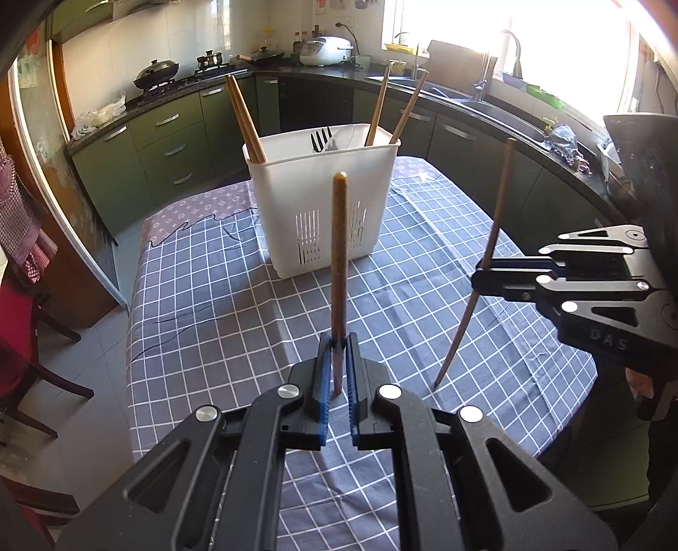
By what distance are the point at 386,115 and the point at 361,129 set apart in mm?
824

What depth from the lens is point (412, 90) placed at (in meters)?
0.794

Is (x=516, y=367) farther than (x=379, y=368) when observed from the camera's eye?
Yes

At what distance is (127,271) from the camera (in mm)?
1206

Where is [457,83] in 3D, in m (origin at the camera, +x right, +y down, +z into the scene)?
(0.614, -0.988, 0.947)

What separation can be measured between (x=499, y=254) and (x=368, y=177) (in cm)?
26.7

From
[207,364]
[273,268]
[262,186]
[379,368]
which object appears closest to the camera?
[379,368]

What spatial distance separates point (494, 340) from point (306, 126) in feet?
4.683

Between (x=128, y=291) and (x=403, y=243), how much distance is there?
1484 mm

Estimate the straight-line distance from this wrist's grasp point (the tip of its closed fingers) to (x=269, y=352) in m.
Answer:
0.153

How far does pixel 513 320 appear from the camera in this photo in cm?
28.7

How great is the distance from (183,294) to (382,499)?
1.071 feet

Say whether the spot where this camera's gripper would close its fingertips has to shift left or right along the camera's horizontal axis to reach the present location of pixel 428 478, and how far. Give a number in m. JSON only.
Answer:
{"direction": "right", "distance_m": 0.021}

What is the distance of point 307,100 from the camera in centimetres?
114.9

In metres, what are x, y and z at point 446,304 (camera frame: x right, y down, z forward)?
(0.135, 0.034, 0.301)

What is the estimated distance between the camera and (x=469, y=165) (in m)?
0.764

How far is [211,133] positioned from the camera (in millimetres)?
1395

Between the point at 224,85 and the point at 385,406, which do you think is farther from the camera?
the point at 224,85

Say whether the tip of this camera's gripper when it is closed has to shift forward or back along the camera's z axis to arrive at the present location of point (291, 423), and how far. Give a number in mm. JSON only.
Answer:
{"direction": "back", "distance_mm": 61}

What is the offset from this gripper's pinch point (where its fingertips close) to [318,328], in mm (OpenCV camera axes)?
(-20, 20, 148)

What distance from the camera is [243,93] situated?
4.395ft

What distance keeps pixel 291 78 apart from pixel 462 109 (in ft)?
3.133

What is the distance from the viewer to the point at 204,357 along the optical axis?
0.249 metres

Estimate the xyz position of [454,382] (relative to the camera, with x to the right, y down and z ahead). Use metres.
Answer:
(0.125, 0.111, 0.241)

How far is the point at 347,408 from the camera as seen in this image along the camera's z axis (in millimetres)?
226

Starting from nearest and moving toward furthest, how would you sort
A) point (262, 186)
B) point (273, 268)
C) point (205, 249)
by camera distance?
1. point (262, 186)
2. point (273, 268)
3. point (205, 249)

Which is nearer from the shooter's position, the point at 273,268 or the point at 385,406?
the point at 385,406
